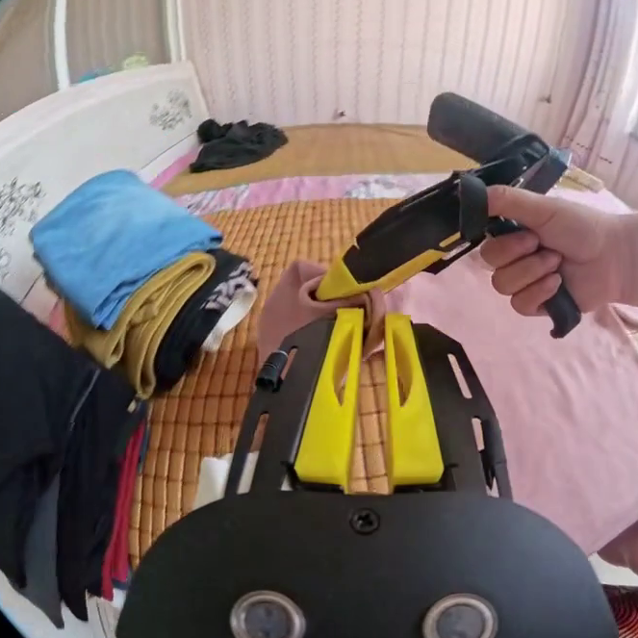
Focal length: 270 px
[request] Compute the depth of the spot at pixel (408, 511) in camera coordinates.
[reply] around 1.8 in
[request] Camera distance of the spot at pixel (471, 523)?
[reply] around 1.6 in
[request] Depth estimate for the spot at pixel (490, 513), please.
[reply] around 1.6 in
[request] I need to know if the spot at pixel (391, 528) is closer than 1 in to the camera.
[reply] no
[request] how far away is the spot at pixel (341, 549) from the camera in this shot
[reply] around 1.7 in
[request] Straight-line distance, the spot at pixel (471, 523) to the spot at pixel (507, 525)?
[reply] around 0.3 in
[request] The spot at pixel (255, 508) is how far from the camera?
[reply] around 2.0 in
